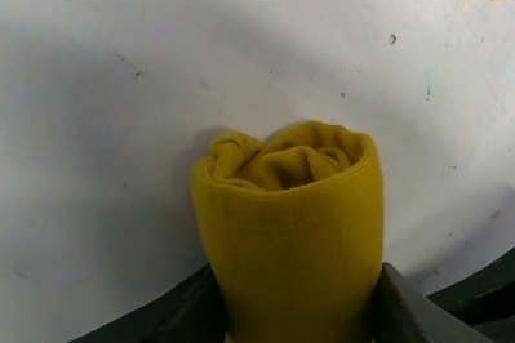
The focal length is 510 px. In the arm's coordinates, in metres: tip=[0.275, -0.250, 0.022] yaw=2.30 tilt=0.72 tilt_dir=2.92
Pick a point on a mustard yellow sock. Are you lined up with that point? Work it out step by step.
Mustard yellow sock: pixel (289, 206)
Where the gripper would land if lowered vertically: (298, 270)
Error right in the picture ≈ -0.014 m
Error up in the picture ≈ 0.034 m
Picture right, in the arm's axes = (cos(yaw), sin(yaw)) = (cos(2.30), sin(2.30)) = (-0.666, 0.746)
Picture up, in the arm's axes = (-sin(yaw), cos(yaw)) = (-0.746, -0.666)
Move = error right * picture right + error up * picture up = -0.014 * (-0.666, 0.746) + 0.034 * (-0.746, -0.666) = (-0.016, -0.033) m
Target = tip + move = (0.275, -0.250) + (-0.016, -0.033) = (0.259, -0.283) m
Distance to move = sqrt((-0.016)^2 + (-0.033)^2) = 0.037 m
Lined up (within 0.02 m)? 0.037 >= 0.02, so no
